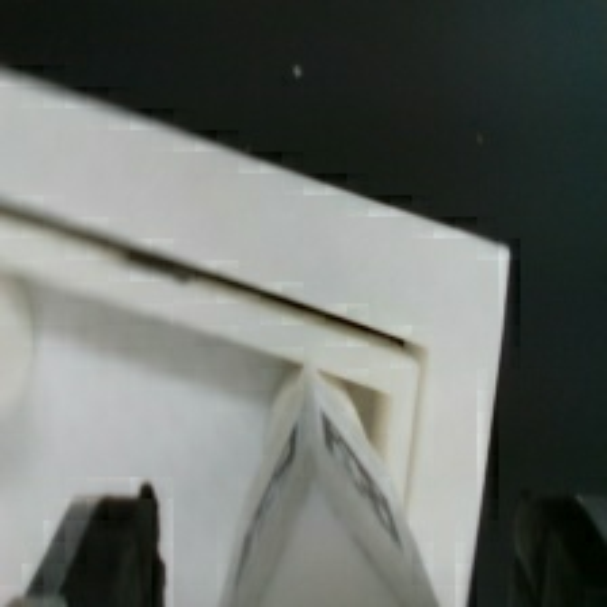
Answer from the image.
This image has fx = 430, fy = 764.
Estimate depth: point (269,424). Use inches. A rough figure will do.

6 in

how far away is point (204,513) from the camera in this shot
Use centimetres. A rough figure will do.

15 cm

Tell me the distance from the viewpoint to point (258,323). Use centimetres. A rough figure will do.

12 cm

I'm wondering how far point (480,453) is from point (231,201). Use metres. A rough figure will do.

0.08 m

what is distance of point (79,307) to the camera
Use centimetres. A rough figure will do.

14 cm

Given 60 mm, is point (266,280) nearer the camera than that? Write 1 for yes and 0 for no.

0

